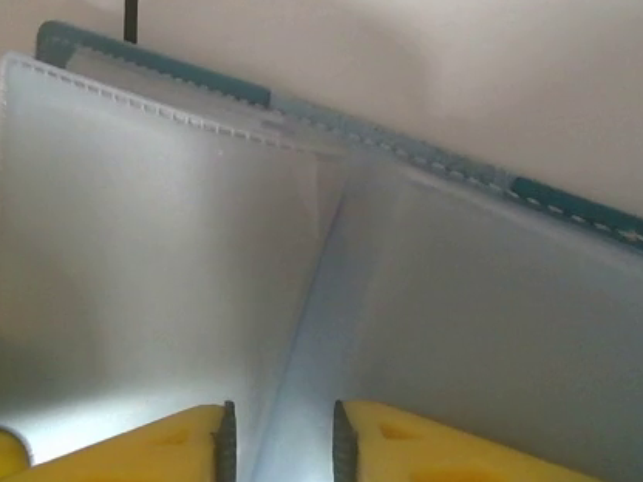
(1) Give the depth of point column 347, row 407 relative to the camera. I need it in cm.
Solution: 9.0
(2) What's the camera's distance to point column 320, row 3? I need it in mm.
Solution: 101
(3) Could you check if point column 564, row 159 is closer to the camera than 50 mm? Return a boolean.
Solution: False
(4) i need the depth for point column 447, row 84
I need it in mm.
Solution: 93
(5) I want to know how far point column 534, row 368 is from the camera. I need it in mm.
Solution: 84
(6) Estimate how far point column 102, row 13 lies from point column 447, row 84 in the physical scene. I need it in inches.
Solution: 3.1
